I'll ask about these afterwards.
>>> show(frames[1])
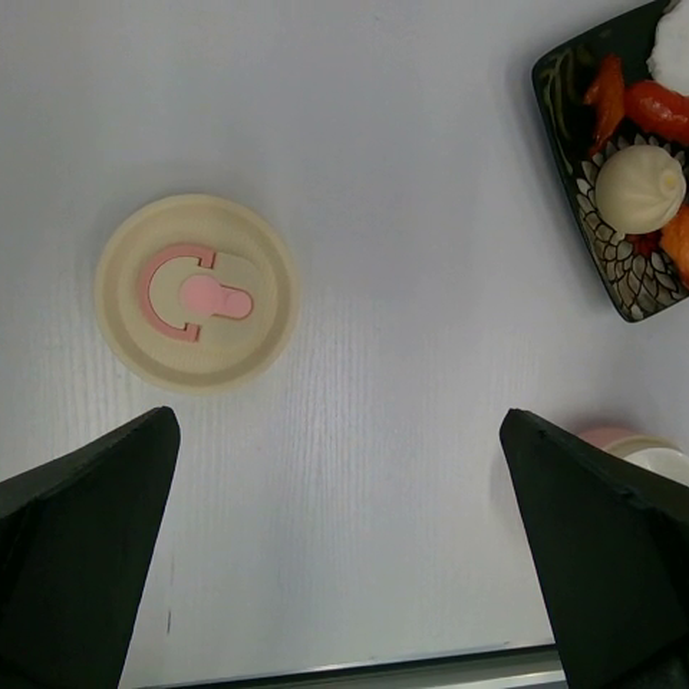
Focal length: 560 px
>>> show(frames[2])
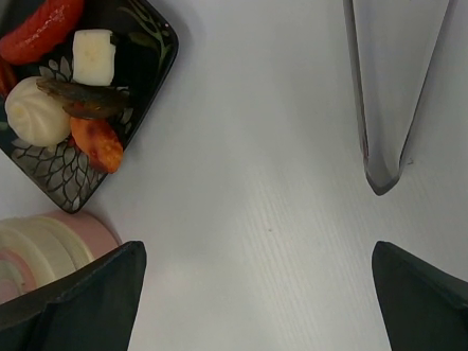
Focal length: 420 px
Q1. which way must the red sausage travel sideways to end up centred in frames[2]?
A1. right

